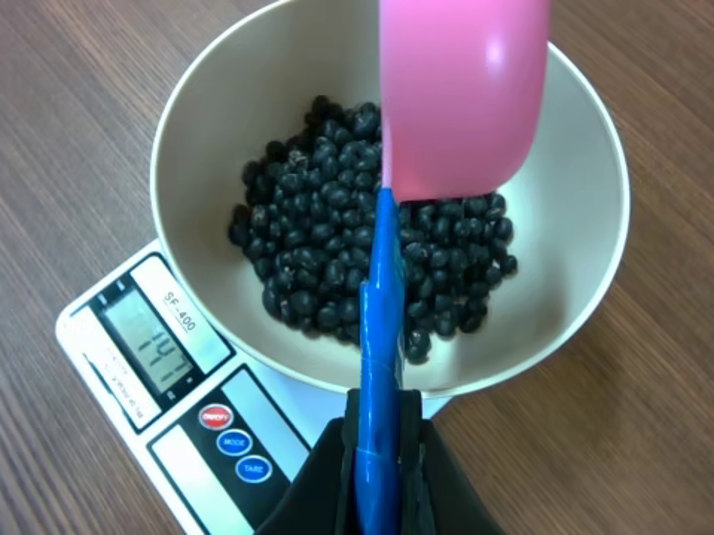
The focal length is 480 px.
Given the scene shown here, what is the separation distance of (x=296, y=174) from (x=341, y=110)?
4.4 centimetres

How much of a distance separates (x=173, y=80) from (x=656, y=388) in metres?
0.33

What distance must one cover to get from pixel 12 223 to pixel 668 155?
388mm

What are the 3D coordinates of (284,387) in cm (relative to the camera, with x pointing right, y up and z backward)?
(-3.2, -5.4, -21.9)

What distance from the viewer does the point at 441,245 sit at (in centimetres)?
21.0

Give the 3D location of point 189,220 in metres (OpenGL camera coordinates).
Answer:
(-0.061, 0.017, -0.180)

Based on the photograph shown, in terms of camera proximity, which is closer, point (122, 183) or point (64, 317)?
point (64, 317)

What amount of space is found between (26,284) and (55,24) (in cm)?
17.9

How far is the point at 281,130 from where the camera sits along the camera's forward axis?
0.23 metres

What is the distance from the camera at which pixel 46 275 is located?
262 mm

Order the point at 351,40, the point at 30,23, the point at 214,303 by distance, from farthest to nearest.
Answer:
the point at 30,23
the point at 351,40
the point at 214,303

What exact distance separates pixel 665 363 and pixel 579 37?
0.23 metres

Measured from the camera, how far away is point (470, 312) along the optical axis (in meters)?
0.21

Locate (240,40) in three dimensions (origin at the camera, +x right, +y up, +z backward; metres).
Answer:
(-0.046, 0.089, -0.191)

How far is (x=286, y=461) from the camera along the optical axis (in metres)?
0.21

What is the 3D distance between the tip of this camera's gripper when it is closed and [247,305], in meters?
0.11

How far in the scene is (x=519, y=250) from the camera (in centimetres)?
21.8

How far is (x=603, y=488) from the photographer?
0.739 feet

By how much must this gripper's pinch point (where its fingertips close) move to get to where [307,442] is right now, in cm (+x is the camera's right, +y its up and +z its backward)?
(-2.7, -4.1, -11.6)

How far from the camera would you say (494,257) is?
219mm

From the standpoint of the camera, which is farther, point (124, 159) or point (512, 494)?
point (124, 159)

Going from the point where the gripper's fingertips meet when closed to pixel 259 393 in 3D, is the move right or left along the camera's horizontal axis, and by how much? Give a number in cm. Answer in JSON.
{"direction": "left", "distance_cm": 4.9}

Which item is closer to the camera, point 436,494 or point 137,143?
point 436,494

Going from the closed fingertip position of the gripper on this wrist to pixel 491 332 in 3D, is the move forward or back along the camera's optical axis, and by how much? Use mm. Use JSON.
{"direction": "forward", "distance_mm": 103}

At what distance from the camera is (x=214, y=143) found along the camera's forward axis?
7.87 inches

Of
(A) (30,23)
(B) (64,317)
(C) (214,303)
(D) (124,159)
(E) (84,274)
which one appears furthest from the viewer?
(A) (30,23)
